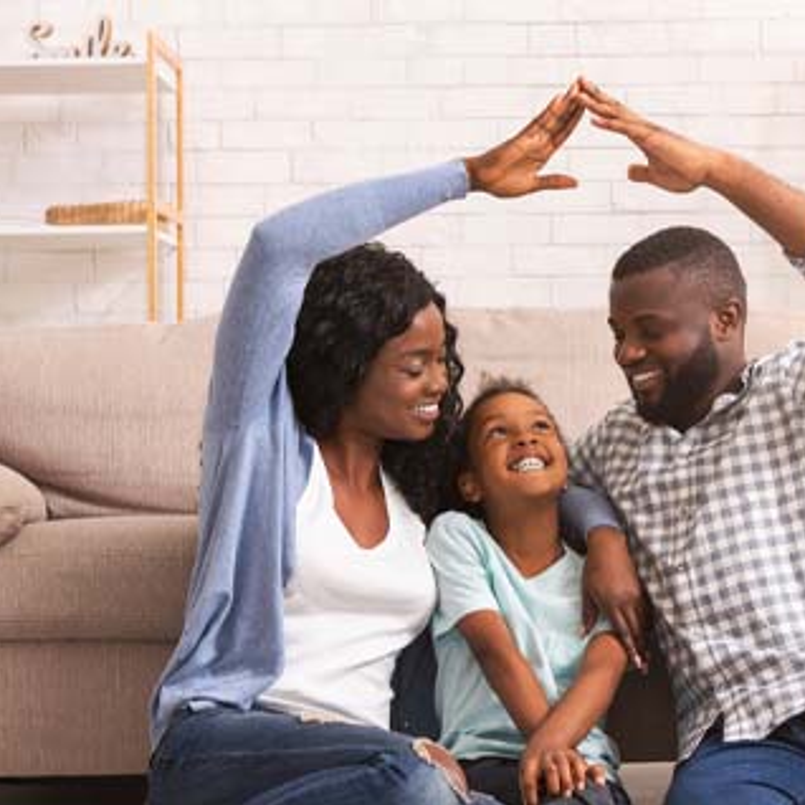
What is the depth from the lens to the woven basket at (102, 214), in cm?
416.8
